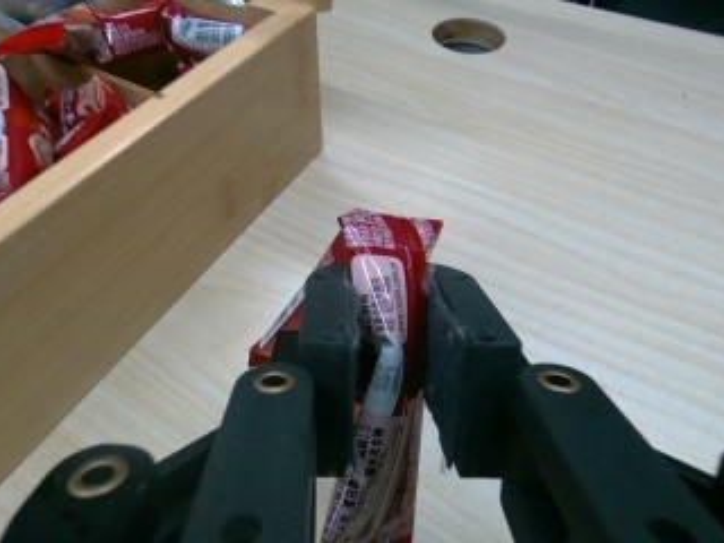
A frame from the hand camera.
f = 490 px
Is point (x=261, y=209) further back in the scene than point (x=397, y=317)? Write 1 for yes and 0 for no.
1

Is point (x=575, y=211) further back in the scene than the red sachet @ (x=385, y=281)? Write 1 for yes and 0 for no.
1

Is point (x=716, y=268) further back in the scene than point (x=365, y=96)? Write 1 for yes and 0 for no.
0

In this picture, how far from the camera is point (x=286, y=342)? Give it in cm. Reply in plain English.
In camera coordinates, point (x=286, y=342) has a depth of 8.6 cm.

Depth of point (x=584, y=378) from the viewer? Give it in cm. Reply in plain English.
In this image, the depth of point (x=584, y=378) is roughly 7.2 cm.

